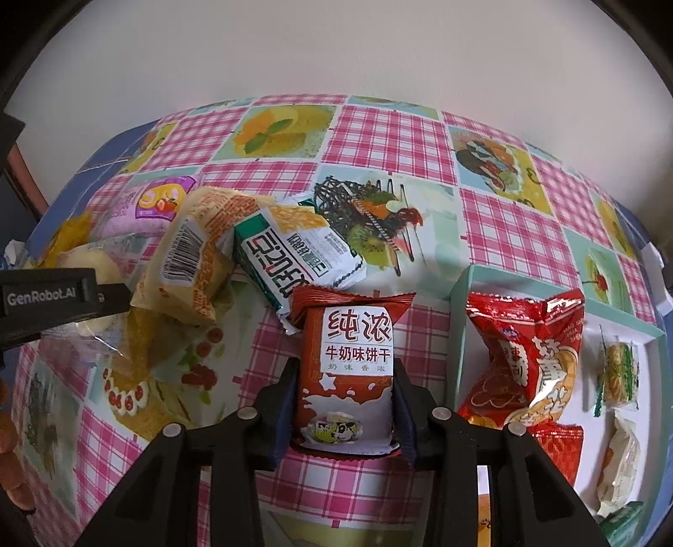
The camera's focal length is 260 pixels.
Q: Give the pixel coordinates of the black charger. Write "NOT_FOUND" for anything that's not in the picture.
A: NOT_FOUND
Q: Locate the red milk biscuit pack and estimate the distance from the camera (centimetres). Write "NOT_FOUND" for anything that's not in the picture.
A: 351,370, 10.1 cm
Q: how much behind the spot at pixel 535,354 is the tan cake wrapper at 194,261
Write "NOT_FOUND" for anything that's not in the picture.
A: approx. 3.7 cm
Q: distance from camera to the big red crinkly snack bag? Write "NOT_FOUND" for anything that's not in the picture.
A: approx. 7.9 cm
